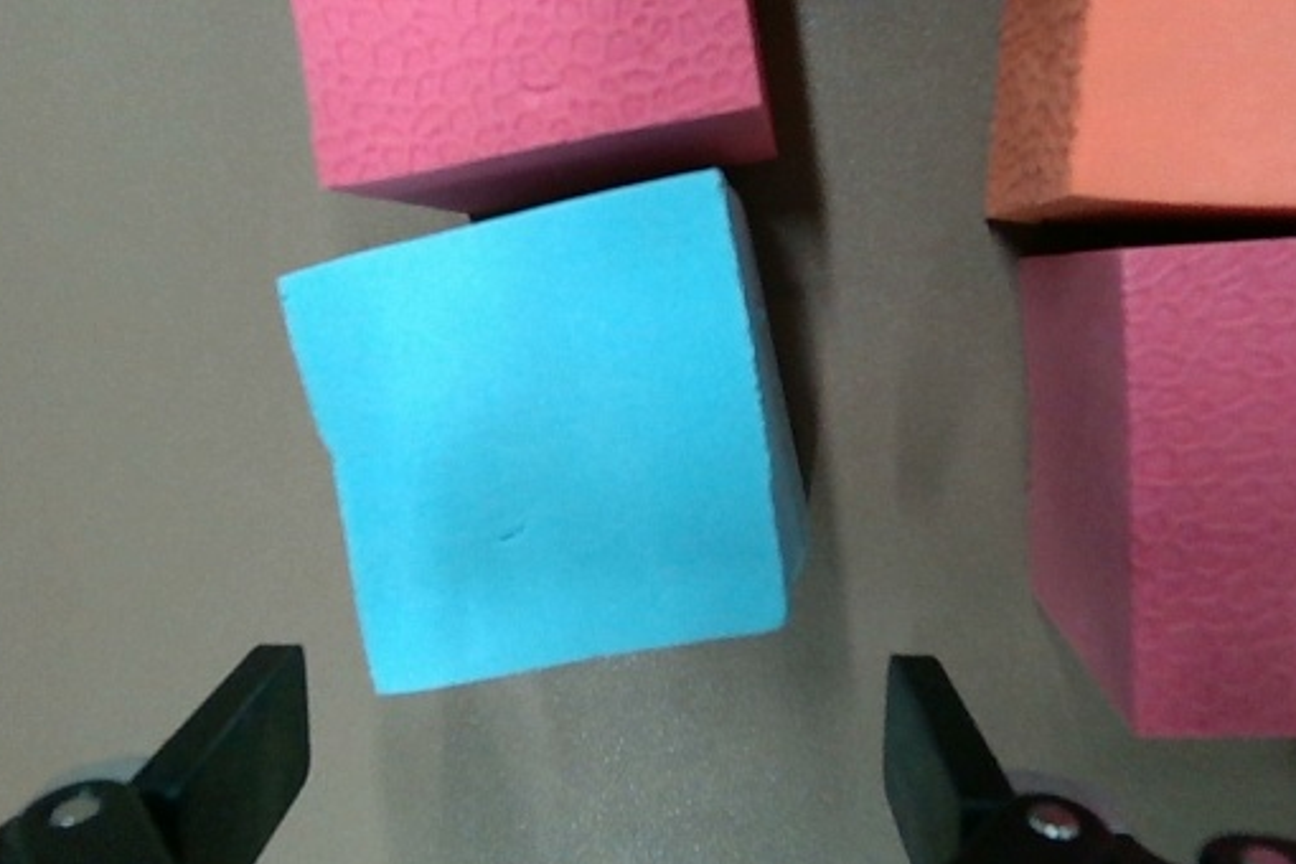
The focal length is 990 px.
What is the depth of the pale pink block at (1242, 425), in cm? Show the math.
Actual span ~ 6.0 cm
Edge pixels: (1242, 245), (1242, 735)
Apparent span = 735 - 245 = 490 px
Distance = focal length * actual span / apparent span = 990 * 6.0 / 490 = 12.1 cm
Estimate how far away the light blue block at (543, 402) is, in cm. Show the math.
Actual span ~ 5.8 cm
Edge pixels: (504, 220), (599, 654)
Apparent span = sqrt((599 - 504)**2 + (654 - 220)**2) = 444 px
Distance = focal length * actual span / apparent span = 990 * 5.8 / 444 = 12.9 cm
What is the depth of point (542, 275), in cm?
12.7
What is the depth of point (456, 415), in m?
0.130
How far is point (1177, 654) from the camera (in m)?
0.120
